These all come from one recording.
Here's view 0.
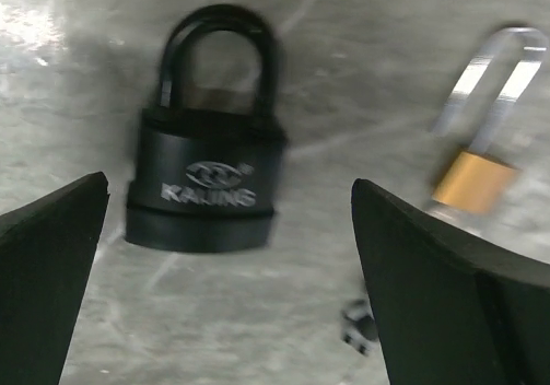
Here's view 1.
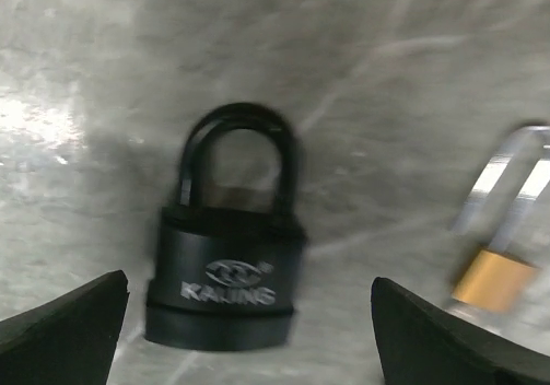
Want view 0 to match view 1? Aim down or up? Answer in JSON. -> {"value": "up"}
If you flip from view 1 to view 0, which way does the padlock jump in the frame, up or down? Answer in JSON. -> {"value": "up"}
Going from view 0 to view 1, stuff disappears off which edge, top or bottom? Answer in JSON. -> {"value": "bottom"}
